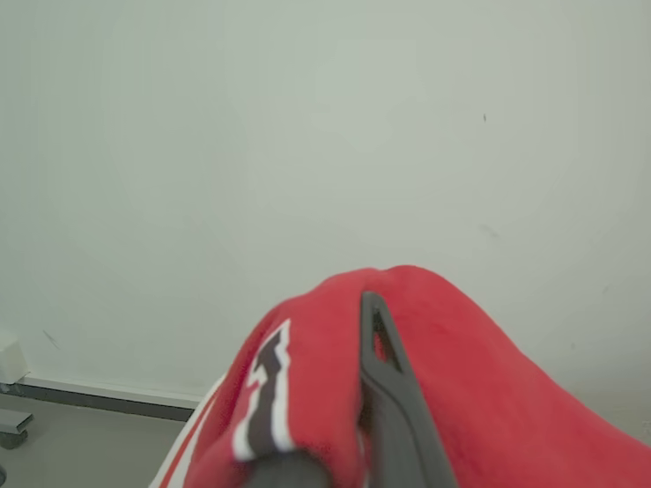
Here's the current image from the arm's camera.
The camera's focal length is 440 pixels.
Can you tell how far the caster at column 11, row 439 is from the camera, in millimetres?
roughly 871 millimetres
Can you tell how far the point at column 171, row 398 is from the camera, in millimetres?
roughly 901 millimetres
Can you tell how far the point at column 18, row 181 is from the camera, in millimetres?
roughly 832 millimetres
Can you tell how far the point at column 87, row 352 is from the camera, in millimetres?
roughly 937 millimetres
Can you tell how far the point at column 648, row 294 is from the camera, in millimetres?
roughly 554 millimetres
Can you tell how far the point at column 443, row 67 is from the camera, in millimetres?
roughly 551 millimetres
